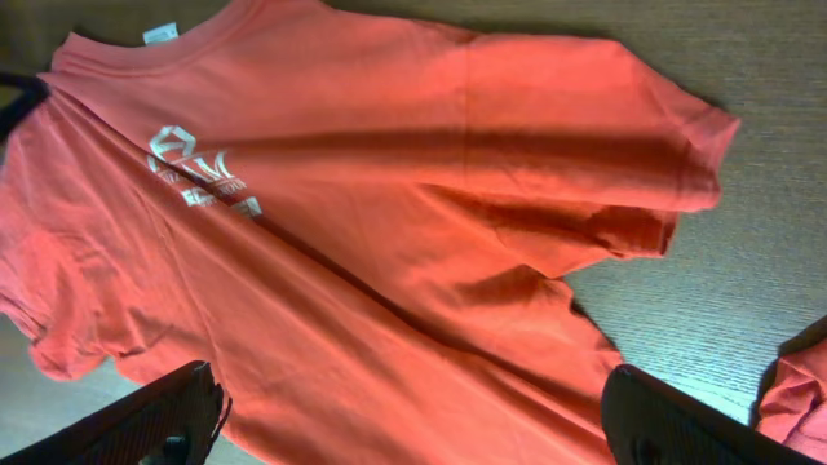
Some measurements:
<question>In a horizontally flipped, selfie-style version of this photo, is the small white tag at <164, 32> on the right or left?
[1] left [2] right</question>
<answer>2</answer>
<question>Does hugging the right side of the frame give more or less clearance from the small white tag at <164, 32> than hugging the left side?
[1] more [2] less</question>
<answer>1</answer>
